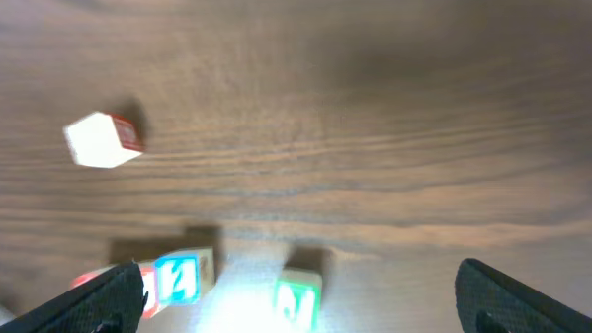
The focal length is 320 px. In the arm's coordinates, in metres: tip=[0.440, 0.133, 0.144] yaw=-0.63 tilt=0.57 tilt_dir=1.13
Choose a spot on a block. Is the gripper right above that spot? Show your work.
Block: at (103, 140)
Going straight down, the gripper lands at: (319, 239)
Error right in the image ≈ -0.153 m
Error up in the image ≈ 0.070 m
Image right, in the arm's axes = (cos(yaw), sin(yaw)) = (cos(-0.63), sin(-0.63)) = (0.808, -0.589)
Image up, in the arm's axes = (-sin(yaw), cos(yaw)) = (0.589, 0.808)
Move = error right · image right + error up · image up = -0.153 · (0.808, -0.589) + 0.070 · (0.589, 0.808) = (-0.082, 0.147) m
Goal = tip + move = (0.440, 0.133) + (-0.082, 0.147) = (0.358, 0.280) m
Length of the move = √((-0.082)² + 0.147²) = 0.168 m
Lined up (within 0.02 m)? 0.168 ≥ 0.02, so no
